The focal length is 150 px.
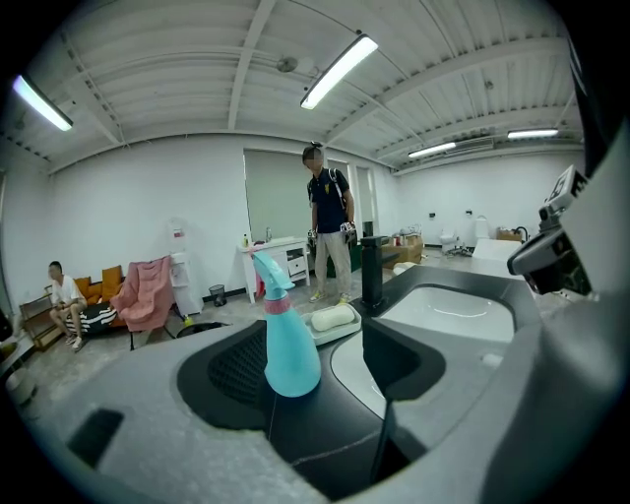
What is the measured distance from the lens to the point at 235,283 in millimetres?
2265

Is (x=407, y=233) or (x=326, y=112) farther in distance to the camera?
(x=407, y=233)

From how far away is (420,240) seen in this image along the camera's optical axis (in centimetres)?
275.4

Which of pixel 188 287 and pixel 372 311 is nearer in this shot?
pixel 372 311

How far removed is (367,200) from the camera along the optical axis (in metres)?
4.06

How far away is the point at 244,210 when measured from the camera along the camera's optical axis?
2.32m

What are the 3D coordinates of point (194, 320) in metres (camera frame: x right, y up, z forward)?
(-1.564, -0.915, 1.506)

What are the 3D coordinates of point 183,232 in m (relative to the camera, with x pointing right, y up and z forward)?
(-1.800, 0.234, 1.638)

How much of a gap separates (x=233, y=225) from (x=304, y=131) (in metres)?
2.30

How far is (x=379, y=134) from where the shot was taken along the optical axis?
2.69 m

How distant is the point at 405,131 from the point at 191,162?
4195mm

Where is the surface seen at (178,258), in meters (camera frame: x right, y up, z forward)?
(-1.742, -0.109, 1.504)

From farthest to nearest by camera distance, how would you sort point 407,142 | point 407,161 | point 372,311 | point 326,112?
point 407,161 > point 407,142 > point 326,112 > point 372,311

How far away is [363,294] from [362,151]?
165.52 inches

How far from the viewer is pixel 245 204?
232.0 centimetres

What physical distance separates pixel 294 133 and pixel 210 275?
2948 millimetres

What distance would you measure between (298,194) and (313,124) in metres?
1.42

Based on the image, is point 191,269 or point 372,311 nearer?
point 372,311

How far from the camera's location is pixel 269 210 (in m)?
2.62

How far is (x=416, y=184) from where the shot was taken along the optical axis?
13.684ft

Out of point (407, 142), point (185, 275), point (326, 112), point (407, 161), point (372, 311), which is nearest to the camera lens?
point (372, 311)

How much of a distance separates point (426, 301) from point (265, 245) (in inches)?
78.56

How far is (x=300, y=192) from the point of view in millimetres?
2942
